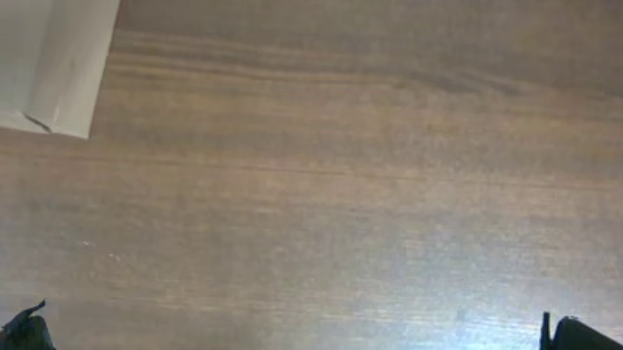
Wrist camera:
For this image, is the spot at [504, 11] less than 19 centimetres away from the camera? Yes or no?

no

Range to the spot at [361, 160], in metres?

The camera is 0.396 metres from the spot at [361, 160].

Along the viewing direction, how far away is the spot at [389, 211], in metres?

The spot at [389, 211] sits about 0.393 metres away.

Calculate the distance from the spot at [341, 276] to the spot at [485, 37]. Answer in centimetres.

Close to 22.8 centimetres.

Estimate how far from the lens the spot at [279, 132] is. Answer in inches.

That's 15.5 inches.

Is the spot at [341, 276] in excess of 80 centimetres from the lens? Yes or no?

no

